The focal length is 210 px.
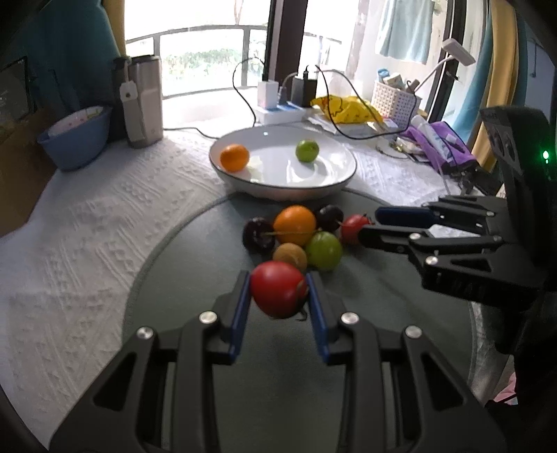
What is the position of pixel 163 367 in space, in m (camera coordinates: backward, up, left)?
(-0.061, -0.056, 0.045)

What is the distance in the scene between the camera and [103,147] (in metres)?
0.27

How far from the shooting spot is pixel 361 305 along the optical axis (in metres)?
0.14

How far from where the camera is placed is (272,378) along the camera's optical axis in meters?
0.11

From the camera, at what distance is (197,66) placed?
1.26 meters

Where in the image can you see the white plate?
[347,170]

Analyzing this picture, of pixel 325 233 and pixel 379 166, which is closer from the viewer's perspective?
pixel 325 233

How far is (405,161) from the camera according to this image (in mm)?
328

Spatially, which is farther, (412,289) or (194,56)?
(194,56)

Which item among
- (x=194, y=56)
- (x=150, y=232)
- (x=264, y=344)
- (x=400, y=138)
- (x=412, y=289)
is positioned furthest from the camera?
(x=194, y=56)

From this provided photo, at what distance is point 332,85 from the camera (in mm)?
1706

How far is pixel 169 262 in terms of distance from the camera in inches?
6.13

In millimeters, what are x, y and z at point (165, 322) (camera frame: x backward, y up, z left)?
(-122, -67, 77)

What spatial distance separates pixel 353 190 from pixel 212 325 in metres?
0.22

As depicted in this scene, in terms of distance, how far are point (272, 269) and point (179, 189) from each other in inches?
6.71

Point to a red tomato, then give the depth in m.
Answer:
(276, 288), 0.102 m

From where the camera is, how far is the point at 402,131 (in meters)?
0.38

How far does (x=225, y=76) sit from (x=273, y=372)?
1900mm

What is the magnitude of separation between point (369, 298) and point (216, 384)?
0.13 metres
